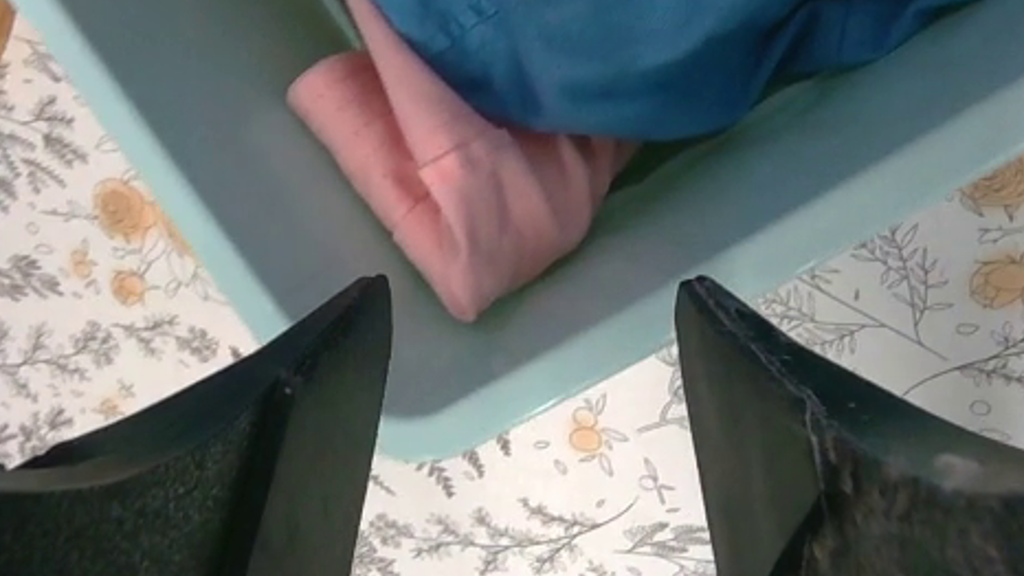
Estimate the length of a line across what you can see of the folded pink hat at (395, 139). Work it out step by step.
Real size ≈ 8.9 cm
Edges: (297, 79), (574, 250)
Apparent size = √((574 − 297)² + (250 − 79)²) = 326 px
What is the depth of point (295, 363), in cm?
10.1
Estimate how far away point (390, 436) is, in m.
0.197
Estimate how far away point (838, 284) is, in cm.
30.7
